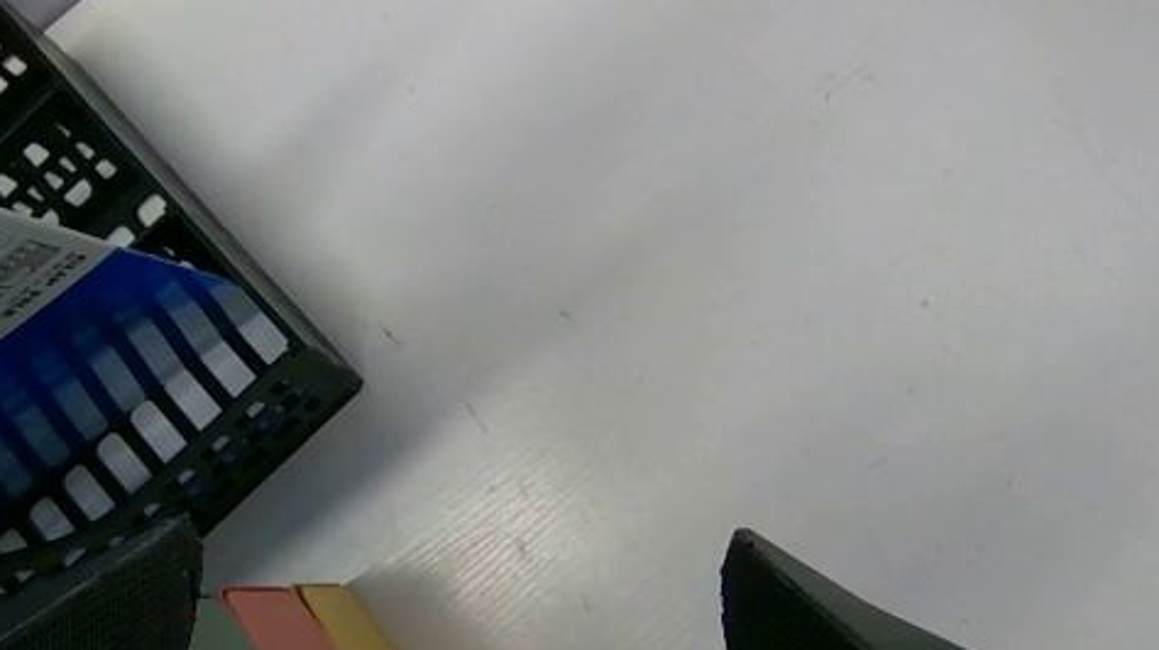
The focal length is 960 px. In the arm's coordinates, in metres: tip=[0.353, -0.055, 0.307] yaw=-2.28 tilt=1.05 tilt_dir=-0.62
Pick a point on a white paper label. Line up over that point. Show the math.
White paper label: at (3, 265)
Where the gripper would land: (590, 570)
Error right in the image ≈ -0.113 m
Error up in the image ≈ 0.064 m
Image right, in the arm's axes = (cos(yaw), sin(yaw)) = (cos(-2.28), sin(-2.28)) = (-0.651, -0.759)
Image up, in the arm's axes = (-sin(yaw), cos(yaw)) = (0.759, -0.651)
Move = error right · image right + error up · image up = -0.113 · (-0.651, -0.759) + 0.064 · (0.759, -0.651) = (0.122, 0.044) m
New position = tip + move = (0.353, -0.055) + (0.122, 0.044) = (0.475, -0.011) m
Length of the move = √(0.122² + 0.044²) = 0.130 m
Lined up before moving (within 0.02 m)? 0.130 ≥ 0.02, so no
